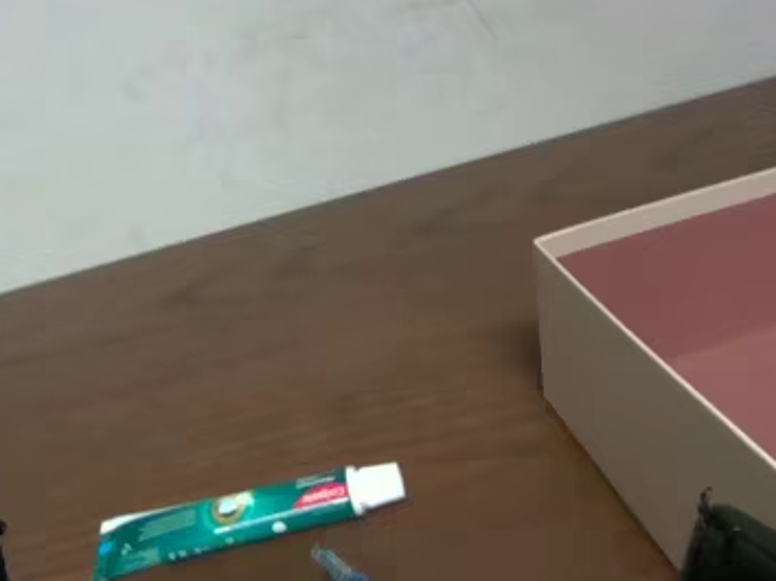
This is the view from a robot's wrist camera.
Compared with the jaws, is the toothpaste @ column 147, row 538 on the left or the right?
left
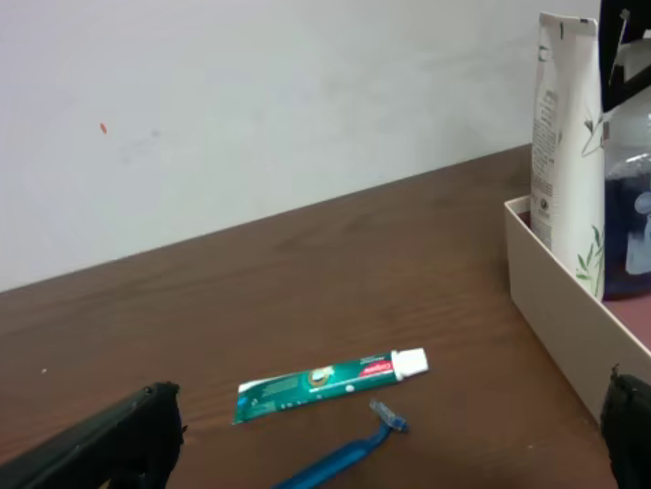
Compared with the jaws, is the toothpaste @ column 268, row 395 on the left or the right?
left
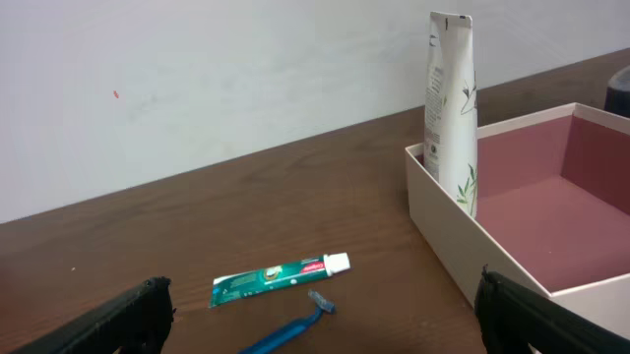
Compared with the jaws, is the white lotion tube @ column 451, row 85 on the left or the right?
right
